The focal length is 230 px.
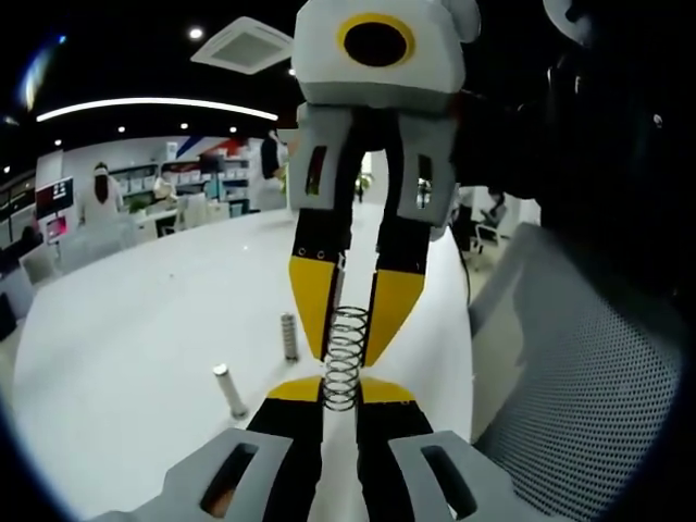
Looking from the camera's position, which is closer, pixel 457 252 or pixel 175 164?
pixel 457 252

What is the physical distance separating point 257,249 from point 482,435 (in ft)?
2.12

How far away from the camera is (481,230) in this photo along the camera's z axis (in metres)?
3.03

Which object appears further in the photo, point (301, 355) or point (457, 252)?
point (457, 252)

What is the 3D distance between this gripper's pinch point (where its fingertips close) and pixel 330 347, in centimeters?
2.9

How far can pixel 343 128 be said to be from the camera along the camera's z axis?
9.8 centimetres

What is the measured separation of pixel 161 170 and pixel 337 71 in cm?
490.6

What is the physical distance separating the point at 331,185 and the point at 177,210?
2.97 meters

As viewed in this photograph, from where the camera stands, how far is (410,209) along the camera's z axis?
0.309ft

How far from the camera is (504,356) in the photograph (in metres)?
0.23

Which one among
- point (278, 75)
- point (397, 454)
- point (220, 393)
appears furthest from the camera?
point (278, 75)

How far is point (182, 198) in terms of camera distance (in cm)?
215.8

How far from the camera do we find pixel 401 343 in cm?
25.9

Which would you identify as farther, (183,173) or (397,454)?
(183,173)

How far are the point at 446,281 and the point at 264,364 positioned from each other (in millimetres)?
368

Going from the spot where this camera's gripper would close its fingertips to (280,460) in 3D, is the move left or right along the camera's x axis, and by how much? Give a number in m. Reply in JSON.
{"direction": "left", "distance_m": 0.021}

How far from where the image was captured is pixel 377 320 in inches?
3.71

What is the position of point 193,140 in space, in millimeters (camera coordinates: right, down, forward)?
(-3191, -2682, 3479)

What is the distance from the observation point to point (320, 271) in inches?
3.79

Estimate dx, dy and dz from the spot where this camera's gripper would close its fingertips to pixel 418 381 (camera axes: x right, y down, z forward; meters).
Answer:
(0.068, 0.052, 0.084)

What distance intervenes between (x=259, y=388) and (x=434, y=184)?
21.5 centimetres

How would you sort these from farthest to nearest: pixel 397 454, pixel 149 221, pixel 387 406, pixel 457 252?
pixel 149 221, pixel 457 252, pixel 387 406, pixel 397 454

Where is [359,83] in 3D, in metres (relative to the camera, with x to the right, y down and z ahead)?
(0.006, -0.083, 0.078)

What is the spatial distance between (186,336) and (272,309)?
0.14 m

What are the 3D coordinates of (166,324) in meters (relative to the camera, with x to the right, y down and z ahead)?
(-0.263, 0.082, 0.257)

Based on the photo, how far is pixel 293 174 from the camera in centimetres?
10.1

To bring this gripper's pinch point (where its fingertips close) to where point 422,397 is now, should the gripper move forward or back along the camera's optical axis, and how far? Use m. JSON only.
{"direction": "forward", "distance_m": 0.064}
